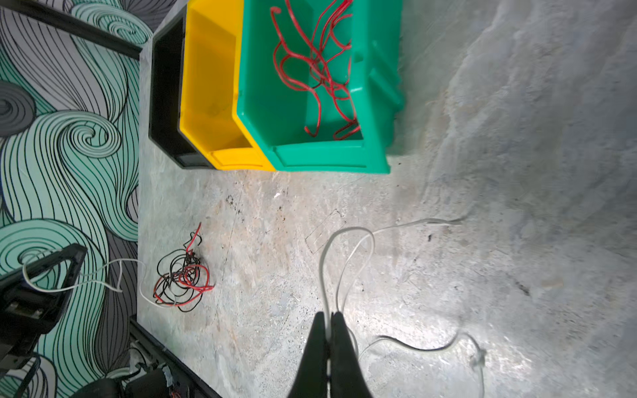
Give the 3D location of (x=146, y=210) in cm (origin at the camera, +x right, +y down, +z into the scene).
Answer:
(-47.3, 3.6, 58.1)

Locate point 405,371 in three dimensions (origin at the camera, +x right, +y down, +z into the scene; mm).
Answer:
(63, 134, 182)

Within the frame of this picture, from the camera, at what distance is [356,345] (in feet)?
0.683

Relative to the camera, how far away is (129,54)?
2.175 feet

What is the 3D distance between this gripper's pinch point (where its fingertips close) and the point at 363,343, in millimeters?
138

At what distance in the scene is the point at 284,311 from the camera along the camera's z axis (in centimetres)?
26.7

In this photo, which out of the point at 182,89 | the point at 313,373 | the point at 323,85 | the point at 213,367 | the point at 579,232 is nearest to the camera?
the point at 313,373

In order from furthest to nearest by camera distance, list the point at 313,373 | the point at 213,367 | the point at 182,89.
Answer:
1. the point at 213,367
2. the point at 182,89
3. the point at 313,373

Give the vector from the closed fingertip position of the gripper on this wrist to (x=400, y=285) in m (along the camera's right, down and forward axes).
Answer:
(0.061, 0.019, 0.092)

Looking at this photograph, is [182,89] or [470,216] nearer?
[470,216]

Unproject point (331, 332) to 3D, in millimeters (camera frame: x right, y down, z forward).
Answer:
(1, 46, 81)

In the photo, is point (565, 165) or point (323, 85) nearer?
point (565, 165)

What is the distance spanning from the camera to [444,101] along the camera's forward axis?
0.169m

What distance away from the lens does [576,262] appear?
0.127 metres

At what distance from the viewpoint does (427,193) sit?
17.5 centimetres

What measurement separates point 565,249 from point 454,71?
0.128 m

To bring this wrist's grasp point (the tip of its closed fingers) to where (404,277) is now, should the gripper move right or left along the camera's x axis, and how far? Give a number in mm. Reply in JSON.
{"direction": "right", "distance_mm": 64}

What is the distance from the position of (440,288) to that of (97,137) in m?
0.866

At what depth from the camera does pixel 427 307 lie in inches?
6.82

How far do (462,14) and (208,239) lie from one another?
42.0 centimetres

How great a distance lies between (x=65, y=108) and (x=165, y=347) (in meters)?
0.609

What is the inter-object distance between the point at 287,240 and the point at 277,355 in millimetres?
133

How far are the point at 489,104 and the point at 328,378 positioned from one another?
0.177m

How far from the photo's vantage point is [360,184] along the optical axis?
0.688 ft

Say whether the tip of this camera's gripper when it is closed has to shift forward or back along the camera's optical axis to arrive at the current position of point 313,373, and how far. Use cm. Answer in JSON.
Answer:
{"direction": "back", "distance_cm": 3.1}

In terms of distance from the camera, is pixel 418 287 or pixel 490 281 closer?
pixel 490 281

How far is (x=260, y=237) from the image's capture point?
29.7 cm
